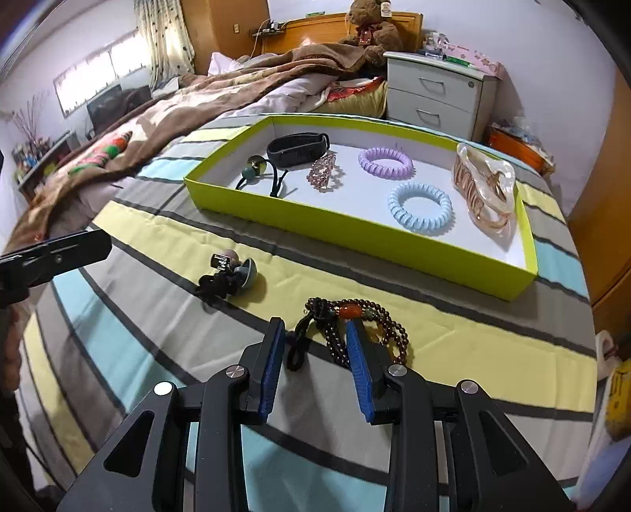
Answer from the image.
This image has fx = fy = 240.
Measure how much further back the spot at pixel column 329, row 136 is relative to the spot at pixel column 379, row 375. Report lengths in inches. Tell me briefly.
About 6.9 inches.

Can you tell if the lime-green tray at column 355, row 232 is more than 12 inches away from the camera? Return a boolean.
false

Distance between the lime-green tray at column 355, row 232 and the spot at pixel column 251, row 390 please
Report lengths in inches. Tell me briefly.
It's about 4.1 inches.

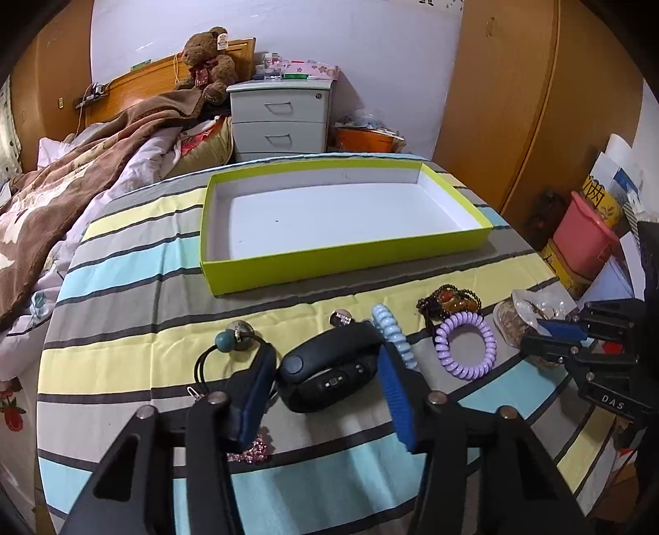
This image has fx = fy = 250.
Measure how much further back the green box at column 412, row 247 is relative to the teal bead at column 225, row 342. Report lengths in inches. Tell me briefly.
About 2.4 inches.

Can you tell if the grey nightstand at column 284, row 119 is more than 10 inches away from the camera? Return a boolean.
true

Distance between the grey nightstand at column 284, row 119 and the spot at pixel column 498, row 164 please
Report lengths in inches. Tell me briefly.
It's about 31.5 inches.

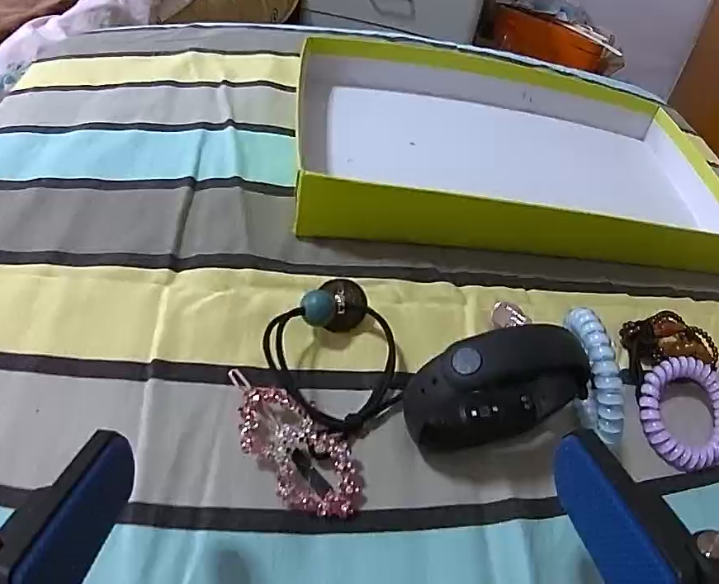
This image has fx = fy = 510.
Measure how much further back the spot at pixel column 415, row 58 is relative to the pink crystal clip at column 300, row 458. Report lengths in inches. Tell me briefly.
About 5.8 inches.

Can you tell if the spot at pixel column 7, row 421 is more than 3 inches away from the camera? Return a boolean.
true

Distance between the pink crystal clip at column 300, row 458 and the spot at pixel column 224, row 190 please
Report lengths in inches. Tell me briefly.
It's about 5.3 inches.

